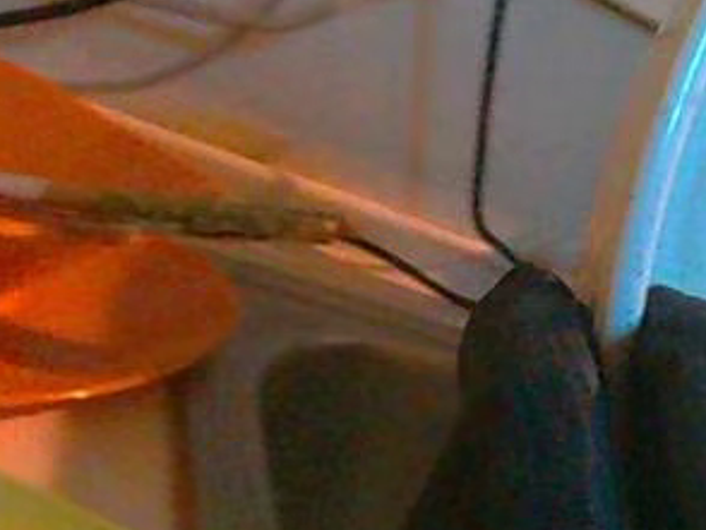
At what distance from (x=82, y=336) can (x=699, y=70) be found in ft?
1.003

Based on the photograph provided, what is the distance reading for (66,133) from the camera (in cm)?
40.2

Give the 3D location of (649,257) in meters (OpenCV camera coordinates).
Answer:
(0.025, 0.000, 0.080)

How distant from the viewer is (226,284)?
40.9 cm

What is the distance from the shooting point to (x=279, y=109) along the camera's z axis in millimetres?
541

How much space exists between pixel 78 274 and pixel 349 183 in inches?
8.37

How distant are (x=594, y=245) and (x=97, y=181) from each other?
32.9 centimetres

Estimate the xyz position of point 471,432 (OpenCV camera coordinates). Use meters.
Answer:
(0.009, 0.012, 0.070)

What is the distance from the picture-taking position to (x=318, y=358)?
1.507 feet

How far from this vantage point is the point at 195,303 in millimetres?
390

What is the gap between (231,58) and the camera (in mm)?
524

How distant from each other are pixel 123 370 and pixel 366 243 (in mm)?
255

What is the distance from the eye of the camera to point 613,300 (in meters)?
0.082

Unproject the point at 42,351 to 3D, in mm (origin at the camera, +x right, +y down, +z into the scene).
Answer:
(-100, 29, 337)

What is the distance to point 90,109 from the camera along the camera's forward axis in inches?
16.01

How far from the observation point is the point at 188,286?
400mm

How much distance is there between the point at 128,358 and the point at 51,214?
0.072m
